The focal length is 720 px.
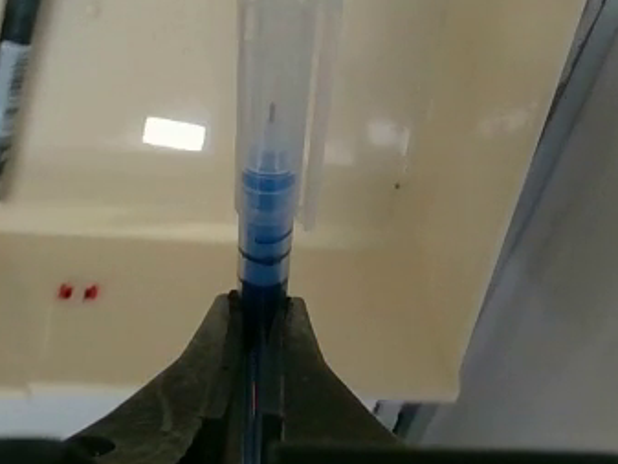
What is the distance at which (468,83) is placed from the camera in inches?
8.32

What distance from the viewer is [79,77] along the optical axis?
21.7 cm

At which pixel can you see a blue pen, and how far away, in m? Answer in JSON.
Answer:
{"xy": [277, 151], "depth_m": 0.117}

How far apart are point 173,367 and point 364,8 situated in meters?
0.150

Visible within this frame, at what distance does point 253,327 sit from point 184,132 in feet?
0.393

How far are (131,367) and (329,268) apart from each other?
0.081m

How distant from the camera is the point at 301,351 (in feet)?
0.363

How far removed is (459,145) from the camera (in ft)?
0.705

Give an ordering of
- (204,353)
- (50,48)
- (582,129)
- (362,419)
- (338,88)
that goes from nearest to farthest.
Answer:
(362,419) → (204,353) → (50,48) → (338,88) → (582,129)

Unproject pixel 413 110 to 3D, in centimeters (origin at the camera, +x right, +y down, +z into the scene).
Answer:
(3.5, -4.0, 24.0)

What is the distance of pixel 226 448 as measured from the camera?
82mm

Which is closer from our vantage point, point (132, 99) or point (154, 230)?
point (132, 99)

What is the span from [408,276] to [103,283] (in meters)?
0.101

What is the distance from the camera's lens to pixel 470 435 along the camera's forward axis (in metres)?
0.351

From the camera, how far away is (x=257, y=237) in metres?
0.125

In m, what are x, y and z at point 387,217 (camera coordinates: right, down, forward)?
(0.028, -0.005, 0.261)

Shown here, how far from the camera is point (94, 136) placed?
0.747 ft

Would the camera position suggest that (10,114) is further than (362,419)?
Yes
